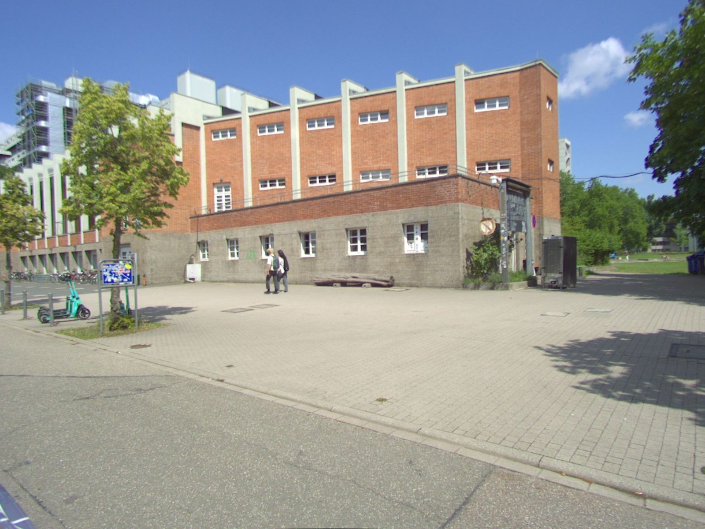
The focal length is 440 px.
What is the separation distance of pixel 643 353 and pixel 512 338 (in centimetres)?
184

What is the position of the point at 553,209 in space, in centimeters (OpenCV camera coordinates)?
(1117, -300, 2503)

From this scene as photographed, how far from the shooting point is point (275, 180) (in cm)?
2712

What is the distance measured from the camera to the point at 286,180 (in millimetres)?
26957

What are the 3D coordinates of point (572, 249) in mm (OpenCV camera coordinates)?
(8084, -540, 16567)

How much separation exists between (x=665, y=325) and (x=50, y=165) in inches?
1944

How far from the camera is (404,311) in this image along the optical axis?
37.7 feet

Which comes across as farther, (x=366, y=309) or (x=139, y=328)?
(x=366, y=309)

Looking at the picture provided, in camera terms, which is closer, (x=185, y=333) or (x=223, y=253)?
(x=185, y=333)

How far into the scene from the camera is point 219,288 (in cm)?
2287

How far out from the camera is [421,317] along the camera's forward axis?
10.4 meters

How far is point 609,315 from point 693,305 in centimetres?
214

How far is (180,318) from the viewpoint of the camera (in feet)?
37.9

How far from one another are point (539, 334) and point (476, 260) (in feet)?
28.2

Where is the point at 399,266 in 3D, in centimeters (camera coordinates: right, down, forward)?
(188, 9, 1793)

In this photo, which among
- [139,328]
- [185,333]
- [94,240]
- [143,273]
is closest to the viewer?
[185,333]

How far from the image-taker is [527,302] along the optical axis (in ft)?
39.4

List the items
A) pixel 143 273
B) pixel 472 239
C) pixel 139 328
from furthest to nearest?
pixel 143 273, pixel 472 239, pixel 139 328

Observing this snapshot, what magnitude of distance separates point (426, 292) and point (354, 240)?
5.50m

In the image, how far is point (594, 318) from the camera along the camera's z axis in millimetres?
9180

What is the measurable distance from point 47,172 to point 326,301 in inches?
1593

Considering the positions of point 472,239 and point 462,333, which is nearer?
point 462,333

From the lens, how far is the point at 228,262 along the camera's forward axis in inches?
990
